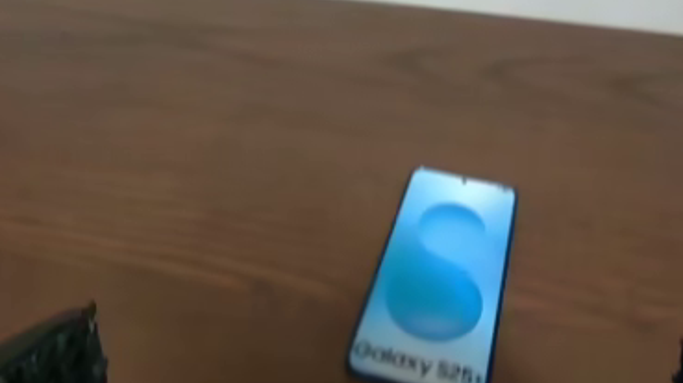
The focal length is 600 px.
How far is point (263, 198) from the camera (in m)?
0.403
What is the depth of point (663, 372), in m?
0.328
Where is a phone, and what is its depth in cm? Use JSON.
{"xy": [426, 330], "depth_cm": 32.9}
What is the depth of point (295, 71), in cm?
51.5
